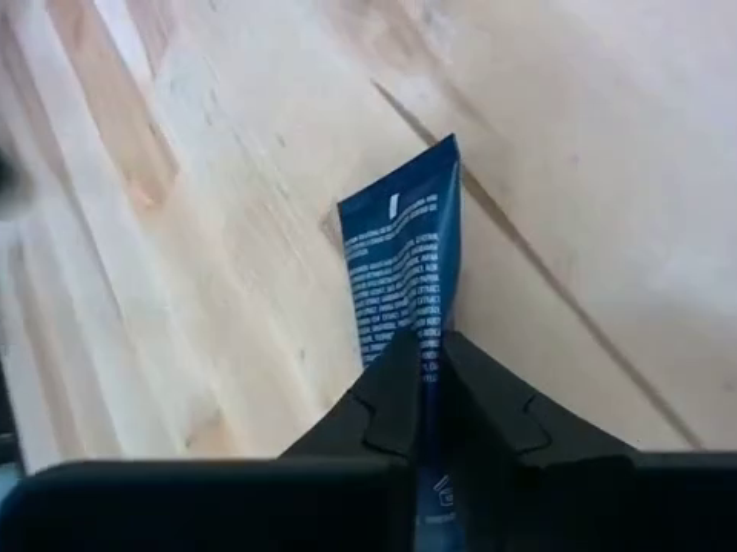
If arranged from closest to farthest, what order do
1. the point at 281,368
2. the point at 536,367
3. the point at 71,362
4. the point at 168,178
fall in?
the point at 536,367
the point at 281,368
the point at 168,178
the point at 71,362

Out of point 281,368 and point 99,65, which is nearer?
point 281,368

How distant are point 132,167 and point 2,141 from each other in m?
0.237

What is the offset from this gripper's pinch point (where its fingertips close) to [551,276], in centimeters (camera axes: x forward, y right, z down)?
(0.1, 2.6, -1.8)

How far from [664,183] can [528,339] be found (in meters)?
0.043

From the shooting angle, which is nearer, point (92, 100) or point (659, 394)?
point (659, 394)

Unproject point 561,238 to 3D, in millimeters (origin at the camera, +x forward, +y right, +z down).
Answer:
(108, 42, -8)

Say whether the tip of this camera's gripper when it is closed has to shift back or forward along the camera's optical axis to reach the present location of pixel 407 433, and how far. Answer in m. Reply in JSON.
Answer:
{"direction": "back", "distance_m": 0.045}

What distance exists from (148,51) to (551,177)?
0.693 feet

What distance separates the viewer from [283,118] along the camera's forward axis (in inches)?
6.76

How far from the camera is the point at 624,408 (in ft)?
0.327

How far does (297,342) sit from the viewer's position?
0.167 metres

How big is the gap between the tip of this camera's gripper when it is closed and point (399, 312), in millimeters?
13

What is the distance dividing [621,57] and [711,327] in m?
0.057

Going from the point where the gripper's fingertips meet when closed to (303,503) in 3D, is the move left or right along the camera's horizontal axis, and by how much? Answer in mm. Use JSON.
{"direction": "left", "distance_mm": 20}

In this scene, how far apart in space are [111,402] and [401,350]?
0.739 ft

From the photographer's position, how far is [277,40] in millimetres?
174

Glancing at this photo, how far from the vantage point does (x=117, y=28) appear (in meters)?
0.260

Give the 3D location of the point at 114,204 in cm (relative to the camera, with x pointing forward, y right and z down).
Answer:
(26.1, -13.0, -3.7)

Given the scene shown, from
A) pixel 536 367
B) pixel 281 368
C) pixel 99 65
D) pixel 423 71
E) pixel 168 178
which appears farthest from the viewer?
pixel 99 65

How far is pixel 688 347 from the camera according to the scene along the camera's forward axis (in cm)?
9.2

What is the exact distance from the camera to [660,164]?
0.095 m

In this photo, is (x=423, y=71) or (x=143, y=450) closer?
(x=423, y=71)

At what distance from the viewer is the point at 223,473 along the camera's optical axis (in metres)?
0.036

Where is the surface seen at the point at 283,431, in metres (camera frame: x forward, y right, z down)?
(0.171, -0.029, 0.053)

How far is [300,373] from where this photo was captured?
165mm

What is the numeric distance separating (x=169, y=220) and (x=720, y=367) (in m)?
0.207
